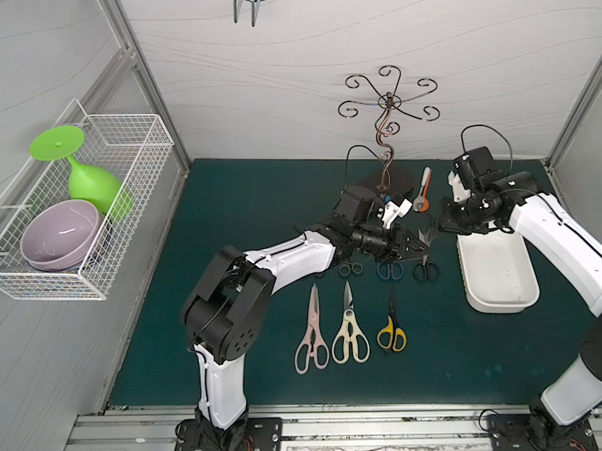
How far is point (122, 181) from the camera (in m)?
0.65
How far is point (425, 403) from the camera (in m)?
0.79
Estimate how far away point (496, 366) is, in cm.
84.2
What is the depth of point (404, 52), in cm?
99.0
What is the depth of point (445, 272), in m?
0.99
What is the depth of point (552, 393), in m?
0.65
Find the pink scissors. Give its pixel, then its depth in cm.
(316, 347), 86.4 cm
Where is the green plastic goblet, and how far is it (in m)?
(114, 200), 0.627 m
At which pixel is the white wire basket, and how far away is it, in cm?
(69, 221), 62.9 cm
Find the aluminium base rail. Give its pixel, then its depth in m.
(344, 437), 0.766 m
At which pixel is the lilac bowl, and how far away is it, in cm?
(67, 230), 64.6 cm
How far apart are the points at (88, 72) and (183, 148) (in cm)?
40.6
